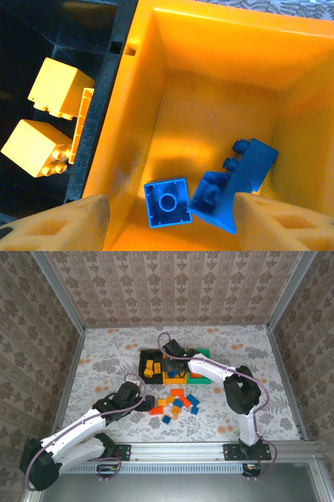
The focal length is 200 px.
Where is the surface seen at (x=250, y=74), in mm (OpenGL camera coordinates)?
(62, 39, -154)

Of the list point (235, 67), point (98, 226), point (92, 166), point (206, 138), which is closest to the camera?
point (98, 226)

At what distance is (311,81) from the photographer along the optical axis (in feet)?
0.398

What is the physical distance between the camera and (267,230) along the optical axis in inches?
2.49

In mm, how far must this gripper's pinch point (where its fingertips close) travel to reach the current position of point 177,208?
63

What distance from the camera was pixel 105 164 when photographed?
0.344 feet

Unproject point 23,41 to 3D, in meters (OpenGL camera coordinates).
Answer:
(-0.123, 0.071, -0.171)

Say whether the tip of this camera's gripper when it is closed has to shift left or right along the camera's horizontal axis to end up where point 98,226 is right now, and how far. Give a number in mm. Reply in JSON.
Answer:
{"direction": "left", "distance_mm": 30}

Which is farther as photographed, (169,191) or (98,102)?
(169,191)

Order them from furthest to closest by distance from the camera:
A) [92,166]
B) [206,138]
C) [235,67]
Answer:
[206,138], [235,67], [92,166]

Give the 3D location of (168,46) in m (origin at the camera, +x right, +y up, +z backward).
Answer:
(0.000, 0.055, -0.143)

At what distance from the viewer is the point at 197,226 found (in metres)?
0.167

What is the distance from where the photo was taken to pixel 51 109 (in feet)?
0.538

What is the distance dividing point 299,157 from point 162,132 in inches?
4.07

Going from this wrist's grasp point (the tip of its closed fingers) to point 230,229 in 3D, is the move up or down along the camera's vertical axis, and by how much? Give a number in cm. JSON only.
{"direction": "down", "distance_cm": 3.2}

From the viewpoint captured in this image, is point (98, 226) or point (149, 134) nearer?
point (98, 226)

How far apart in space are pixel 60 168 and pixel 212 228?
0.139m

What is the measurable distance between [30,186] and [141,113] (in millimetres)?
142

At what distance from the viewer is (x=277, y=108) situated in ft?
0.549

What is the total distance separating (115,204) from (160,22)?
11.2 cm

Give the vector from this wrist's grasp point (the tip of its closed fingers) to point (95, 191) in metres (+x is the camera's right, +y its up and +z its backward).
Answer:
(-0.038, 0.002, -0.010)

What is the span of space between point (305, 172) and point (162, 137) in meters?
0.107

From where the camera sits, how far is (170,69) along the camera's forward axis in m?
0.180

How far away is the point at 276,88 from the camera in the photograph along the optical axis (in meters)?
0.163

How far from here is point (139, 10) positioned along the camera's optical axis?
0.370 ft

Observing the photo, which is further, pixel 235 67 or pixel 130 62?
pixel 235 67

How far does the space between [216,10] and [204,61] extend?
0.048 metres
